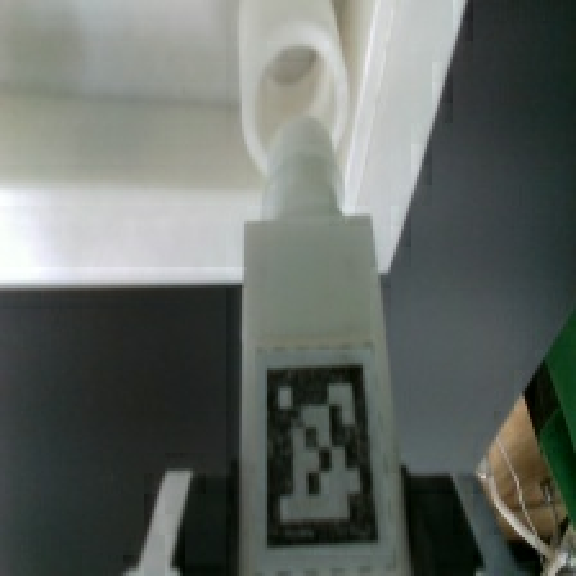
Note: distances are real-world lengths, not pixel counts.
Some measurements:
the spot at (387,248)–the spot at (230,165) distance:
6.2 centimeters
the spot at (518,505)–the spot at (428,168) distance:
274.1 centimeters
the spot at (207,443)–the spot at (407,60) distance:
18.9 centimeters
